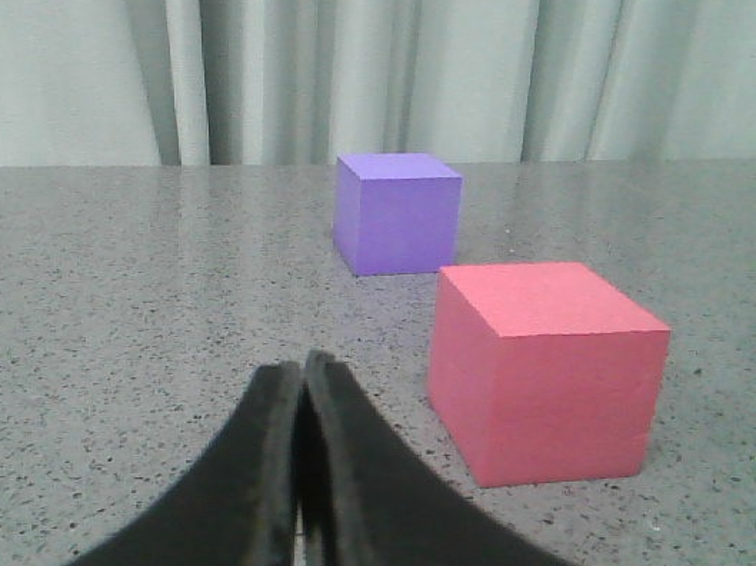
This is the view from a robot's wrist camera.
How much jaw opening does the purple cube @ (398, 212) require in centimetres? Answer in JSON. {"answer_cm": 7.8}
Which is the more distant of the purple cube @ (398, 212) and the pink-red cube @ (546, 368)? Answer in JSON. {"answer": "purple cube"}
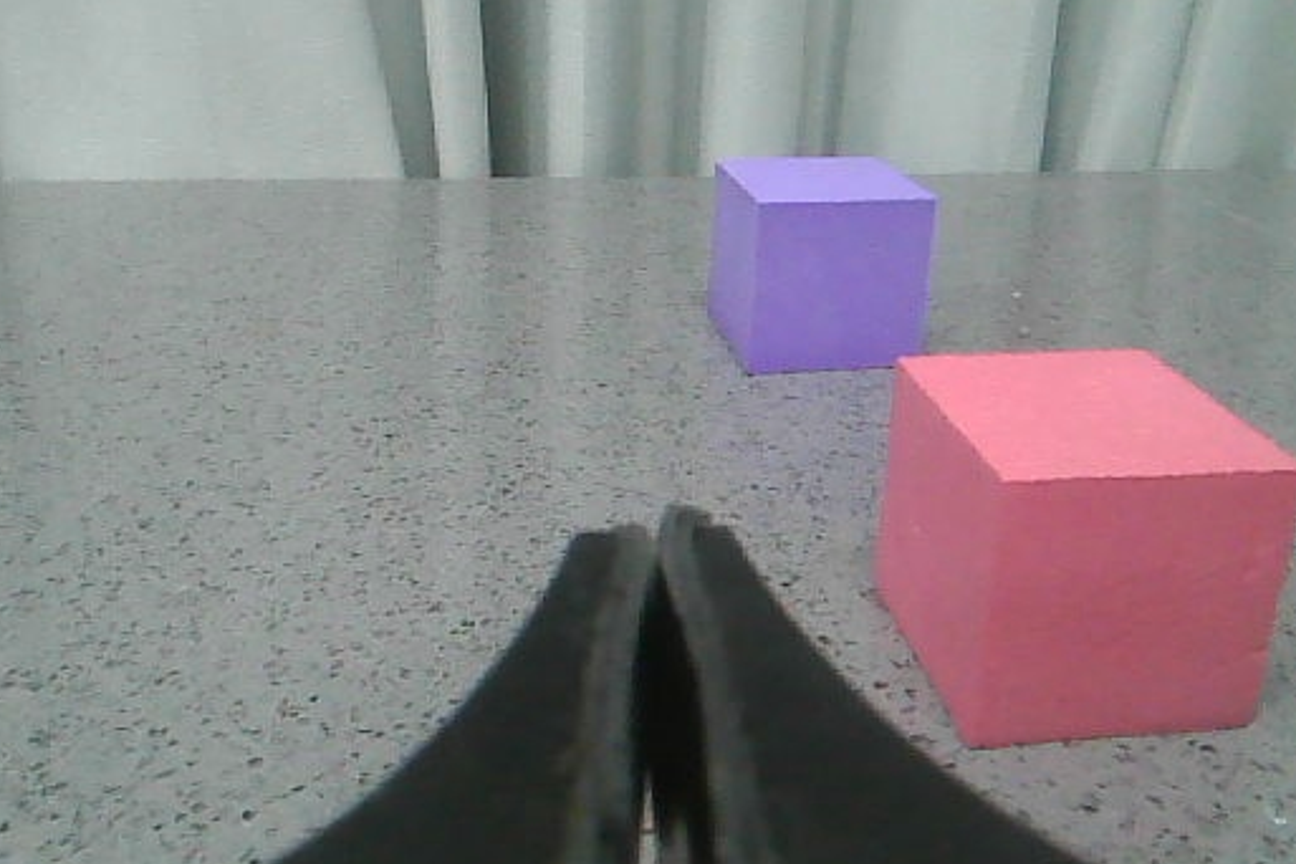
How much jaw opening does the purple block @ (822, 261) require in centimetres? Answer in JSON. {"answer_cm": 7.9}
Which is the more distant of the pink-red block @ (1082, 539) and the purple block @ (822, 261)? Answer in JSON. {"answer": "purple block"}
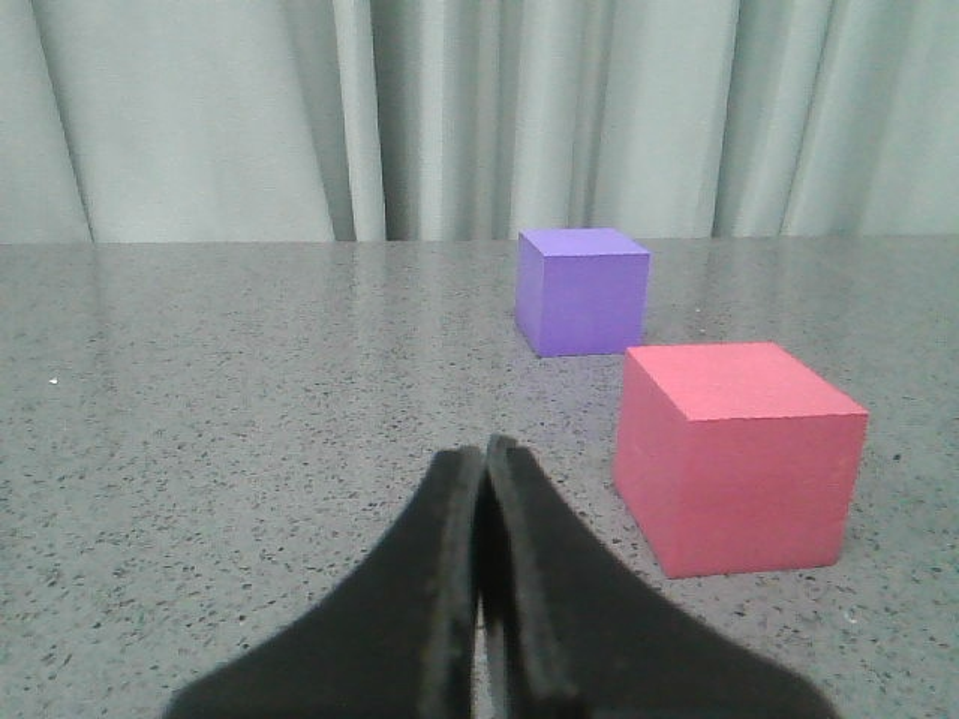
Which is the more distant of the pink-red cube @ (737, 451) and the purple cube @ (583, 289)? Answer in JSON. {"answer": "purple cube"}
